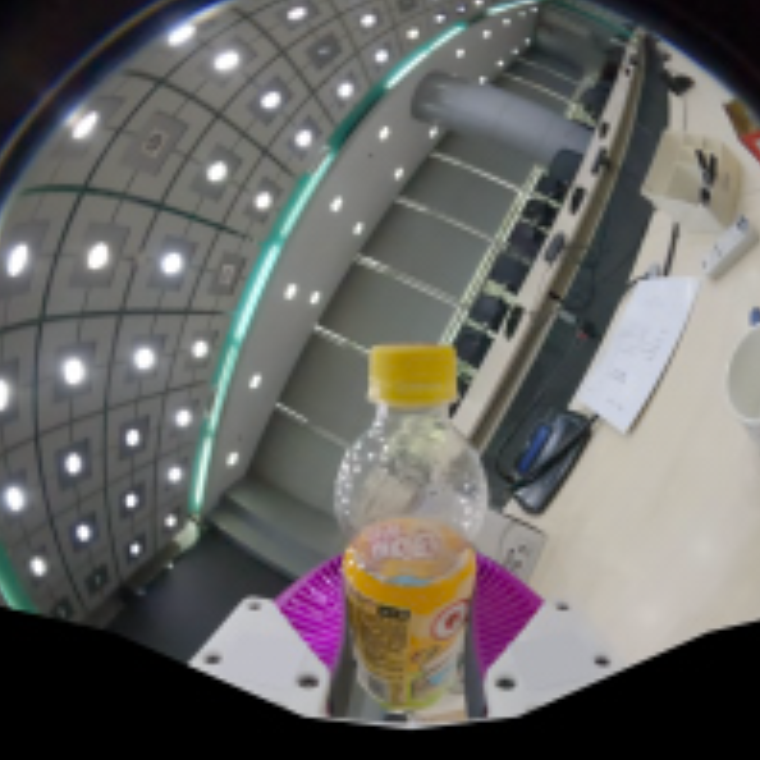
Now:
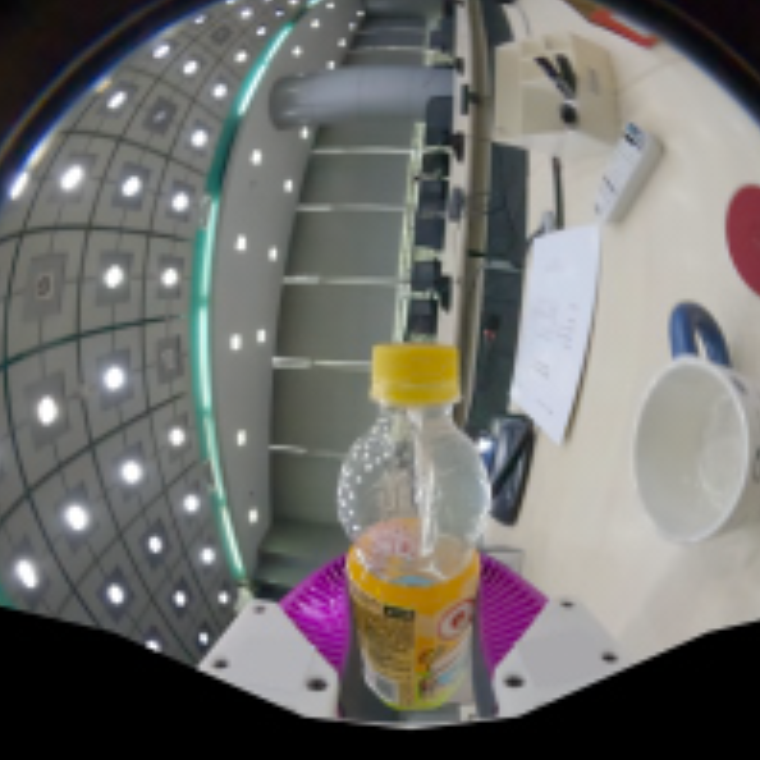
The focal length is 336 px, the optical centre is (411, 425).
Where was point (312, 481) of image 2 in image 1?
[301, 453]
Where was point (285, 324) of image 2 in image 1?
[340, 298]
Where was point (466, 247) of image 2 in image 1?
[550, 287]
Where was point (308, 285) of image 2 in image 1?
[376, 272]
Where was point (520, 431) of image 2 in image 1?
[575, 428]
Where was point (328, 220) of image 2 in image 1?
[419, 221]
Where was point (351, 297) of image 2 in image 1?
[410, 300]
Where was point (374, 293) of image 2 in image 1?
[432, 305]
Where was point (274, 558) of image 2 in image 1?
[233, 506]
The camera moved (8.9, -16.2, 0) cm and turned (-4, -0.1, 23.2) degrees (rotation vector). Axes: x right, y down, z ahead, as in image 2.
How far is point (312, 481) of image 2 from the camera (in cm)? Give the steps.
Match in image 1: (301, 453)
Lens distortion: small
With the camera's turn undone = (301, 453) rotated by (4, 0.1, -23.2) degrees = (318, 471)
Disparity in y = 471 - 481 = -10 px
Pixels from centre = 471 - 425 = 46 px
Depth = (focal length * move down - pixels from centre * move ahead) / disparity = (336 * (-16.2) - 46 * 0) / (-10) = (-5443.2 - 0) / (-10) = -5443.2 / (-10) = 544.3 cm
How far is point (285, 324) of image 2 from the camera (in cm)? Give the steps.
Match in image 1: (340, 298)
Lens distortion: too large to triangulate
Estimated depth ~ 498.4 cm
